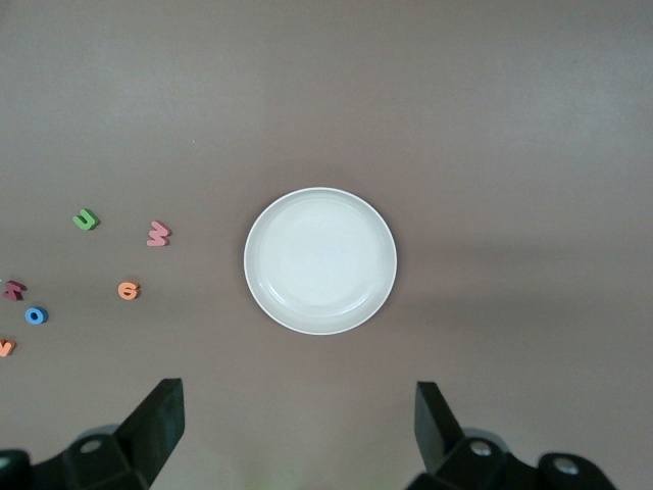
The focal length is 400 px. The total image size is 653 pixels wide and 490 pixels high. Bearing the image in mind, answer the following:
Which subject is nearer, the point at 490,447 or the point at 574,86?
the point at 490,447

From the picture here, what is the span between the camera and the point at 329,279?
0.54 meters

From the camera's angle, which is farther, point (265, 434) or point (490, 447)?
point (265, 434)

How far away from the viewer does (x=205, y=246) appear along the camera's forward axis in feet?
1.75

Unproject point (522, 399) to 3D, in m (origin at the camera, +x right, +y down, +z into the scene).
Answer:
(0.287, 0.227, 0.580)

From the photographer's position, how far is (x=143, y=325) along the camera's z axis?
0.56 m

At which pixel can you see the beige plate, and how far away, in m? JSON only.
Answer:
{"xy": [321, 259], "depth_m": 0.532}

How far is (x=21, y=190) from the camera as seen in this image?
51.9cm

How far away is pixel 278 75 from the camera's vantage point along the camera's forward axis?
1.584ft

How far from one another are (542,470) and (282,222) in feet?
1.46

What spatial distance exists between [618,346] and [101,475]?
0.67m

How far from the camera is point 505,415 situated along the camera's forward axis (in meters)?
0.59

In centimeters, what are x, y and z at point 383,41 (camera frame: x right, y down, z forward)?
(6.5, -24.7, 47.3)

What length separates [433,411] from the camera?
0.406ft

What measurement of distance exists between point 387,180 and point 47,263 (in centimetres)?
47.9

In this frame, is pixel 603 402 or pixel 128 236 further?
pixel 603 402

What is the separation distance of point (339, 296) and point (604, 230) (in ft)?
1.20

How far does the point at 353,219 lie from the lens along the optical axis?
20.34 inches
